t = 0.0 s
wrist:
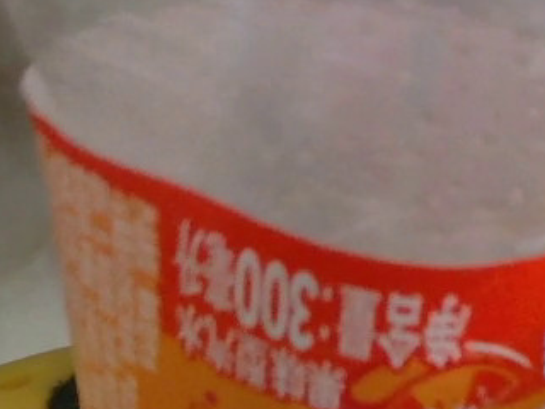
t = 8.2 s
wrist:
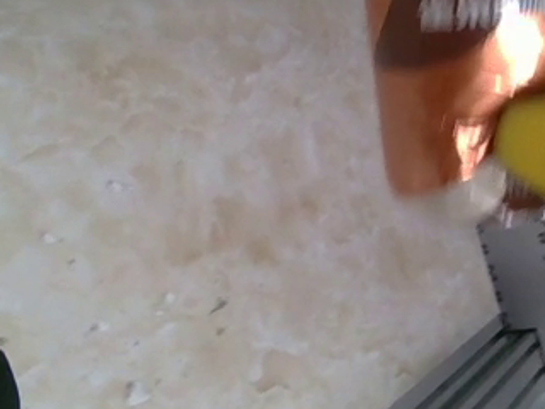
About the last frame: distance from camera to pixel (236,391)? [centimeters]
43.5 cm

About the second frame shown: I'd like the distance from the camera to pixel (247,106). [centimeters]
49.5 cm

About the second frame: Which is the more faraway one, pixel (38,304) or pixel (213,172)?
pixel (213,172)

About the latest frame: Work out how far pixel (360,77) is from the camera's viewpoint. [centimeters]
61.8 cm

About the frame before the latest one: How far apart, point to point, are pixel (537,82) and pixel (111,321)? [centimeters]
5.9 cm

